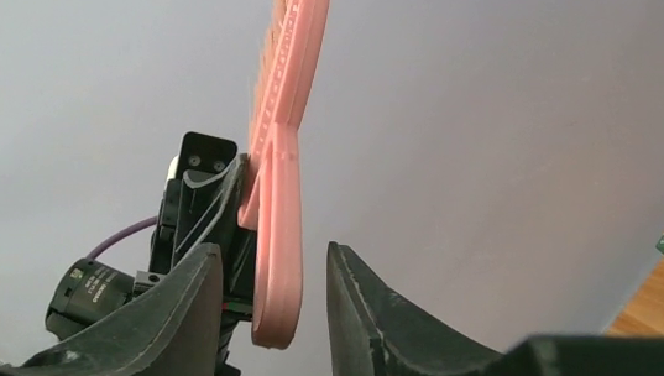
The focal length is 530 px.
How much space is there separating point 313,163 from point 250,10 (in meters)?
0.22

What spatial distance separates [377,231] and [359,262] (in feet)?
2.09

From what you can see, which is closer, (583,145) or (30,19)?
(30,19)

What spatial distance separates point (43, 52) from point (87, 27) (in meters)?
0.06

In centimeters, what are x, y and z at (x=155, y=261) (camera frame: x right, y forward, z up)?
(-10.8, 31.4, -4.5)

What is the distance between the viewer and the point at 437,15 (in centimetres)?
74.2

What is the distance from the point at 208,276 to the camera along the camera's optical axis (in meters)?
0.12

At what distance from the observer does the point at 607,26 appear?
784mm

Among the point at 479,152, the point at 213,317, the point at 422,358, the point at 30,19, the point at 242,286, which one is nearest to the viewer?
the point at 422,358

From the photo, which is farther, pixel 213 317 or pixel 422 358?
pixel 213 317

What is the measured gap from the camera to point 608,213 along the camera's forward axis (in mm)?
812

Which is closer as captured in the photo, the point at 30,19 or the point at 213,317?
the point at 213,317

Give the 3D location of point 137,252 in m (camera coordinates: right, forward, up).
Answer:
(-0.255, 0.673, -0.085)

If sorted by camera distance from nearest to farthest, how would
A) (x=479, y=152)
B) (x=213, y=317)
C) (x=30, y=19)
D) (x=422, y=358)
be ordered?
(x=422, y=358) < (x=213, y=317) < (x=30, y=19) < (x=479, y=152)

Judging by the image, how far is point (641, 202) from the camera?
0.82 metres

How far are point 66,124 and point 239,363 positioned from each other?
0.40 m

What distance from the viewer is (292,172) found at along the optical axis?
15.8cm

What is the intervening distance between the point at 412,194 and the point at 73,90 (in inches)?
18.76

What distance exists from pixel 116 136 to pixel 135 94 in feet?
0.20

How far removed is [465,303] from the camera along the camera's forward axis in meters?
0.79

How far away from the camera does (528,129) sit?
30.70 inches

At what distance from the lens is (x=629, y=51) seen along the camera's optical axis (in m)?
0.79

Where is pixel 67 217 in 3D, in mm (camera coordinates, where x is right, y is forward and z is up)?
(-349, 666, -38)
